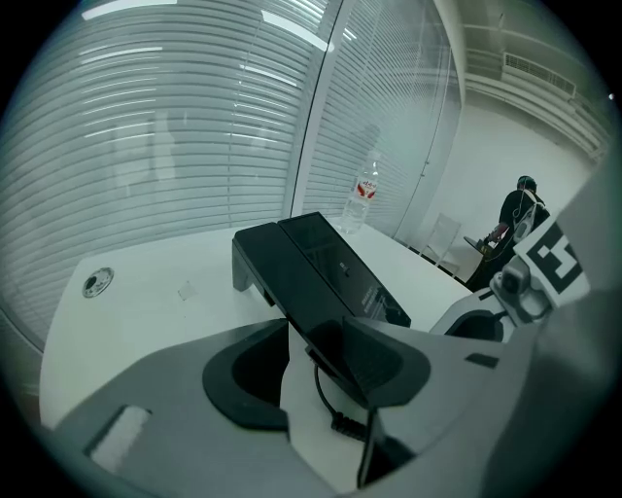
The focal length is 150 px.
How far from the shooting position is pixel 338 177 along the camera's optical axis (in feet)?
1.494

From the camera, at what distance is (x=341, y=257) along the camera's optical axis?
0.158 metres

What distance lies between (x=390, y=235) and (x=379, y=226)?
13.05 inches

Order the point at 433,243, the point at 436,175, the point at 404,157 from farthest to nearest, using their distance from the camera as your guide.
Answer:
1. the point at 433,243
2. the point at 436,175
3. the point at 404,157

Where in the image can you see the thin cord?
[322, 393]

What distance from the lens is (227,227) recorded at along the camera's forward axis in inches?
12.89

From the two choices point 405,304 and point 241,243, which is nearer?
point 241,243

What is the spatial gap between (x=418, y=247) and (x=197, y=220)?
7.783 ft

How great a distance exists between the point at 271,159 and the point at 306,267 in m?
0.301

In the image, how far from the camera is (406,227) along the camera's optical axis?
131.7 cm

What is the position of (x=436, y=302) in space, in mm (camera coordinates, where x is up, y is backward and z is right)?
(-111, -232, 252)

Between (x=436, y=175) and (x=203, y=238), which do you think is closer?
(x=203, y=238)

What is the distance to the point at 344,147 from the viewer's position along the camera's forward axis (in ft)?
1.310

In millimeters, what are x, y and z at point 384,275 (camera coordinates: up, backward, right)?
(-56, -276, 147)

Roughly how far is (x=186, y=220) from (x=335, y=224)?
0.391 m

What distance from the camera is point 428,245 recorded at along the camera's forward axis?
1.464 m

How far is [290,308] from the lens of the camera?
0.098 meters

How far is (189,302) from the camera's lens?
0.140 meters
